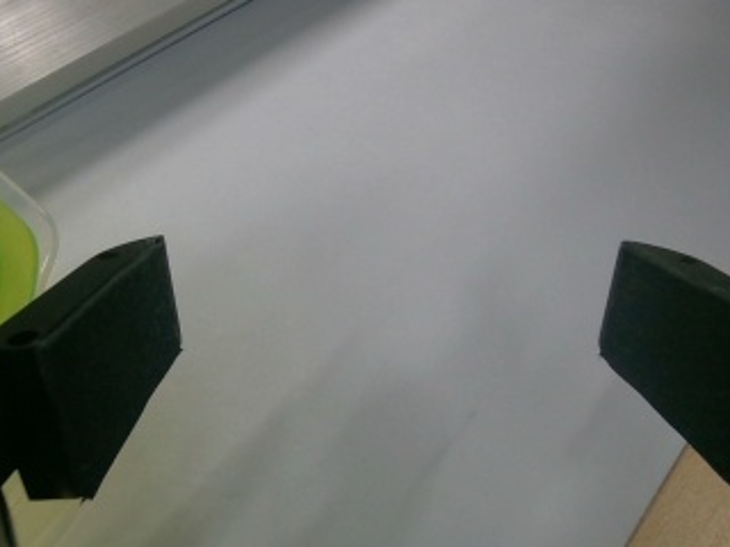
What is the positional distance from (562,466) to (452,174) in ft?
0.340

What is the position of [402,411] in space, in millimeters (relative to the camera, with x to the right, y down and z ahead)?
(10, 38, 136)

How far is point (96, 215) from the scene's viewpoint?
0.574 feet

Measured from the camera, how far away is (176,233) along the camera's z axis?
0.170 metres

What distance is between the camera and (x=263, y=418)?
0.443 feet

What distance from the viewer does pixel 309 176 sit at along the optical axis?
18.4 centimetres

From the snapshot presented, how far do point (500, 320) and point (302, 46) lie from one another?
15.7 cm

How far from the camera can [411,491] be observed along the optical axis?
12.5 centimetres

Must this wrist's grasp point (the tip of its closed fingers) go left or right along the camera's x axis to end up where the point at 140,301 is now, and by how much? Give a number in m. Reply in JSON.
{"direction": "left", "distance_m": 0.047}

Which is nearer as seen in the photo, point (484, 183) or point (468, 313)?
point (468, 313)

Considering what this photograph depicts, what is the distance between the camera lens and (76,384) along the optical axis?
69 mm

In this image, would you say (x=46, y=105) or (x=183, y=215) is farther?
(x=46, y=105)

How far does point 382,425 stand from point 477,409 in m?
0.027

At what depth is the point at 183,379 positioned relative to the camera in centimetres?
14.2

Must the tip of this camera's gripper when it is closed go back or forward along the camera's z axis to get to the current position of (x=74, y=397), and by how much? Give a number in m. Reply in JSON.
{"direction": "back", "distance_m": 0.043}

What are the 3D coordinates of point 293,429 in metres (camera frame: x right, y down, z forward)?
(-0.019, 0.042, 0.134)

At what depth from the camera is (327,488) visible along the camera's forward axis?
12.5cm

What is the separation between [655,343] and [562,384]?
0.192 feet

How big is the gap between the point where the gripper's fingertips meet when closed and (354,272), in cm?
5.0

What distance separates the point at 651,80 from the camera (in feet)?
0.685

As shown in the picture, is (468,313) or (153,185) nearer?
(468,313)

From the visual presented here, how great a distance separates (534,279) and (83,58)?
0.197 m

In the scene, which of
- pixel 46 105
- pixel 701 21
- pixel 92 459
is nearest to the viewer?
pixel 92 459

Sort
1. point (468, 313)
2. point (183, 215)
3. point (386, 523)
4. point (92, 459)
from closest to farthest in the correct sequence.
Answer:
point (92, 459) < point (386, 523) < point (468, 313) < point (183, 215)

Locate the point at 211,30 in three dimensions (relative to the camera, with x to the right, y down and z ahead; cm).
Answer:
(-7.4, -11.6, 23.5)

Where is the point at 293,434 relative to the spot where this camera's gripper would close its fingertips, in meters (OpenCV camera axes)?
(-0.027, 0.041, 0.021)
